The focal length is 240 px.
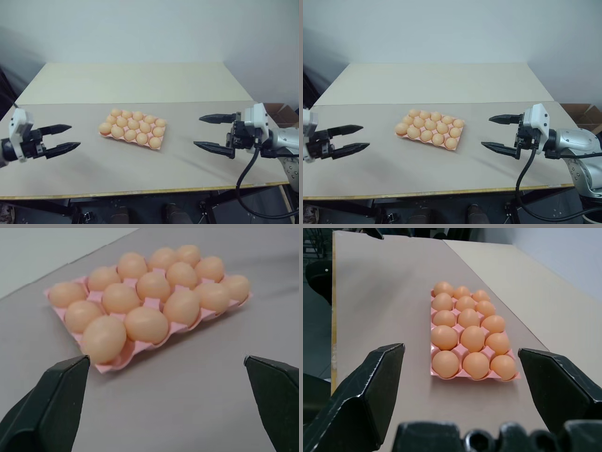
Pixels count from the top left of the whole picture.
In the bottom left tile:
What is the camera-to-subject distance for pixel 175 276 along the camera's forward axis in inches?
11.42

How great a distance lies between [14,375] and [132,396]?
0.114 meters

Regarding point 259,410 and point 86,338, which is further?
point 86,338

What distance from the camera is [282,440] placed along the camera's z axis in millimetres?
76

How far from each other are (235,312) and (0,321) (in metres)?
0.292

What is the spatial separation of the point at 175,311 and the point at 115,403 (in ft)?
0.363

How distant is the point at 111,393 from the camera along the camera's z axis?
8.72 inches

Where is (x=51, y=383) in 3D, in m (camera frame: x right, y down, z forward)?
(-0.029, 0.013, 0.070)

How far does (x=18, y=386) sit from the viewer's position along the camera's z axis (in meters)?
0.213

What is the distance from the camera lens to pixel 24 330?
261 millimetres

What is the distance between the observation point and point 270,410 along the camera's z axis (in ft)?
0.274

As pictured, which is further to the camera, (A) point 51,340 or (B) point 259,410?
(A) point 51,340

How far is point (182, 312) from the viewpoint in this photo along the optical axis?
249mm

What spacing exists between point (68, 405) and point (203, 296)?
0.729 ft

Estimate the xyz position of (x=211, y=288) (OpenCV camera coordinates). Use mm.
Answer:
(70, -58, 270)

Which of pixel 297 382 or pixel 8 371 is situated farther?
pixel 8 371

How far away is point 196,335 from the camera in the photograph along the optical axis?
287 millimetres
